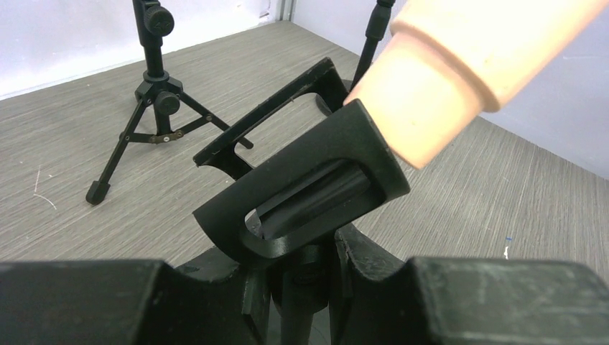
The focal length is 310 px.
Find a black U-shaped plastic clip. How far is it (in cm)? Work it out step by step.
Position in the image: (332, 176)
Endpoints: (216, 246), (386, 143)
Size in pixels = sqrt((386 - 216)^2 + (246 - 143)^2) = 199 px
True size ≈ 4.4 cm
Depth = focal length * true size / size in pixels = 310 * 4.4 / 199 = 6.9 cm
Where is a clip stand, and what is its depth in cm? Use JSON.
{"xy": [375, 31], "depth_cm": 39.3}
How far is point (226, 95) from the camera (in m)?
0.444
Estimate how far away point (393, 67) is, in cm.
6.3
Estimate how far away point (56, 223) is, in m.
0.266
